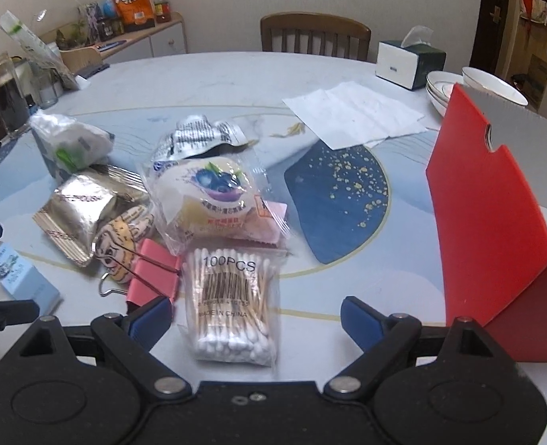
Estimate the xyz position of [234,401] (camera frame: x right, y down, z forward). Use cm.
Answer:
(-0.8, 3.6, 5.1)

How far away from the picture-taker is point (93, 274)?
8.01 inches

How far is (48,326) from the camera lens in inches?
2.69

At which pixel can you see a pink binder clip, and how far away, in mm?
(154,273), 186 mm

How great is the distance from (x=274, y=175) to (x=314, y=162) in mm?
47

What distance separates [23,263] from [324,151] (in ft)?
1.01

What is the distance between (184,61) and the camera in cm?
57.9

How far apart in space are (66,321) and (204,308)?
0.12 m

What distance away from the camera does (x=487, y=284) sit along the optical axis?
13.5 cm

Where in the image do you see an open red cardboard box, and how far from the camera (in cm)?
(492, 213), 14.5 cm

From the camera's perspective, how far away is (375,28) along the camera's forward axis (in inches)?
38.97

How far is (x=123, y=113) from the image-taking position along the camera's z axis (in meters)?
0.41

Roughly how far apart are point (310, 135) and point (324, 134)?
0.02 meters

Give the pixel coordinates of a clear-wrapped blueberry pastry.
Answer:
[209,198]

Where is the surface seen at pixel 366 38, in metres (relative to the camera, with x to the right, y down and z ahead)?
(0.359, -0.692, 0.922)

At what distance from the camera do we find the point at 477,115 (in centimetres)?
17.3

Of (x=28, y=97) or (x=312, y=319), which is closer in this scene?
(x=312, y=319)

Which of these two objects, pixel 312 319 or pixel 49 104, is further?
pixel 49 104

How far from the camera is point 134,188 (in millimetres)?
242

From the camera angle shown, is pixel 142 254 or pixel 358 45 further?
pixel 358 45
